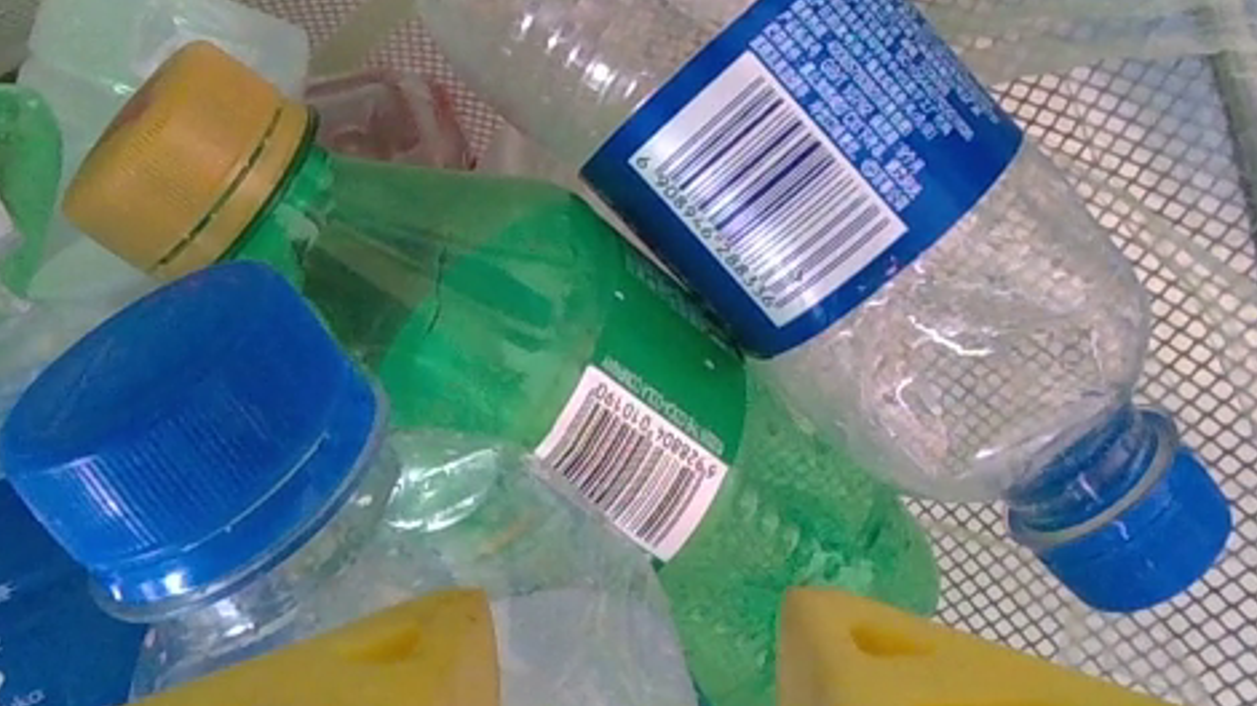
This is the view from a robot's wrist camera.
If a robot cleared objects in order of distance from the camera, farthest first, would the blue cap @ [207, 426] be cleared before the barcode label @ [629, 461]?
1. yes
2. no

2. no

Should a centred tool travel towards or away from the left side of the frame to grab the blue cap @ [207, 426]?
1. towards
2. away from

1. towards

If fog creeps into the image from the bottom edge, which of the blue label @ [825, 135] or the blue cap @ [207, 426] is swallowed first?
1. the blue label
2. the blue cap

2. the blue cap

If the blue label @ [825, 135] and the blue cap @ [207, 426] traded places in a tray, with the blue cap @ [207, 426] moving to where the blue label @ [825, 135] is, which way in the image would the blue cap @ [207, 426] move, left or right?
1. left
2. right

2. right

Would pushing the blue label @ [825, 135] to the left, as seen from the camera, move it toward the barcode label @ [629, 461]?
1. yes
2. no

1. yes

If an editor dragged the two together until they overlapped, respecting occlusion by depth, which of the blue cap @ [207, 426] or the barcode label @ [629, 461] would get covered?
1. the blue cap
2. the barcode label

2. the barcode label

